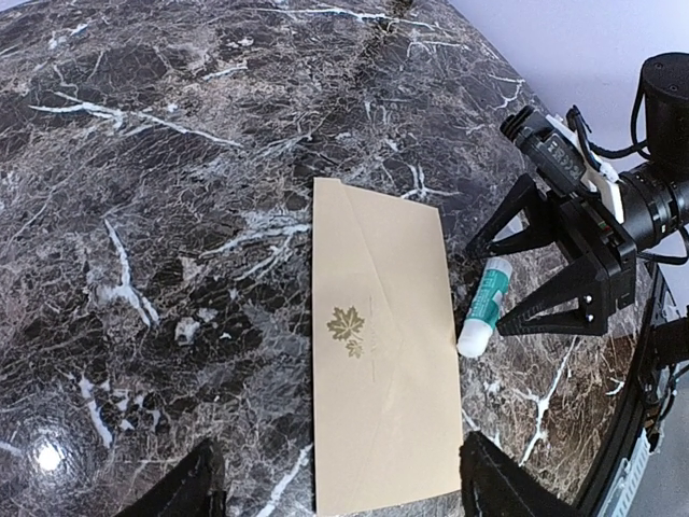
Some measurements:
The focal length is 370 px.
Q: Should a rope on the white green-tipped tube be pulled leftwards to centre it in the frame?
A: Yes.
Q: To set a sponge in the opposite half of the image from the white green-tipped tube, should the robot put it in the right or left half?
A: Left.
